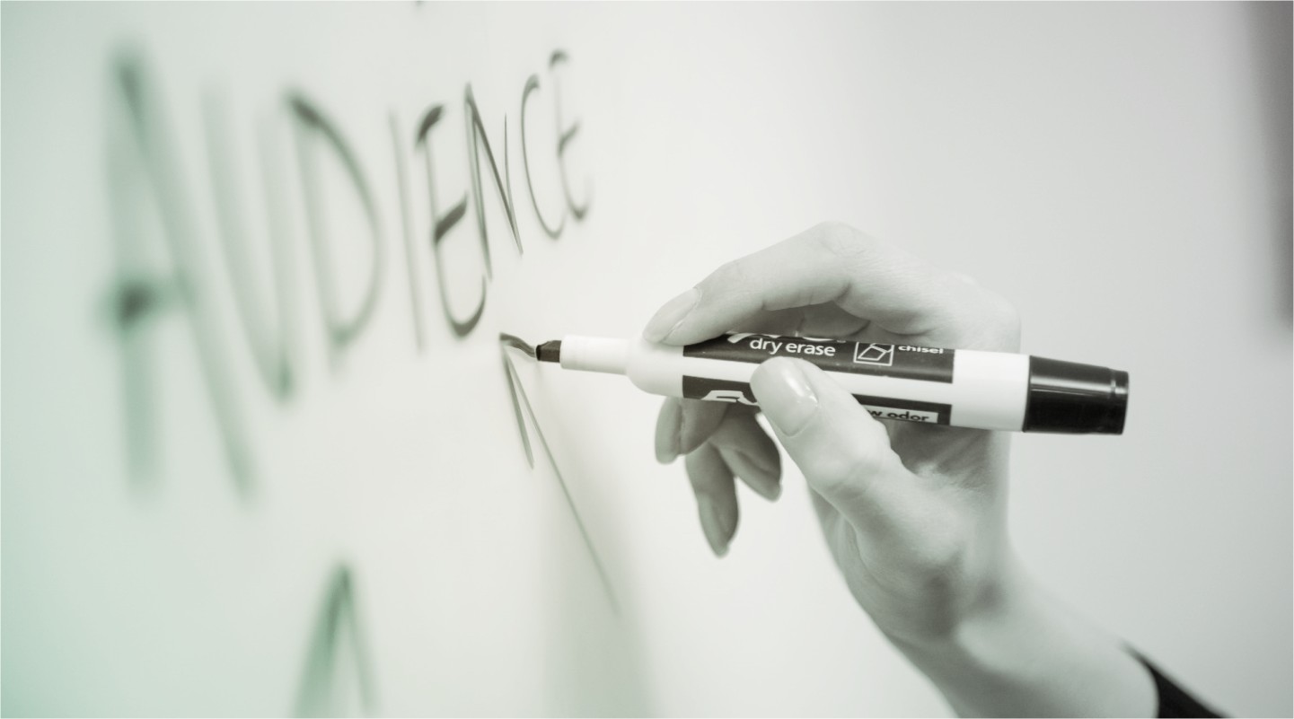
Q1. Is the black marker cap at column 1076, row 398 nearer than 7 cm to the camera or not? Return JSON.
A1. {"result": false}

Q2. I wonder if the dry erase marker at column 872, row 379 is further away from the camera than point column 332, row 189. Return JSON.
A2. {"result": true}

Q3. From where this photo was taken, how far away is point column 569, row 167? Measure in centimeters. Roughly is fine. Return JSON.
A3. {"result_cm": 21}

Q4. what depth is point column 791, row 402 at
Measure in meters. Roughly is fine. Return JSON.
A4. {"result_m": 0.17}

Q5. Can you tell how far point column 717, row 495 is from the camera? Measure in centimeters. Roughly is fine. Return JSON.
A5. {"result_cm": 25}

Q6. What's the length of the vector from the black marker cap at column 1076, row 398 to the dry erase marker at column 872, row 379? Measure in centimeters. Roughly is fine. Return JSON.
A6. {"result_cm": 4}

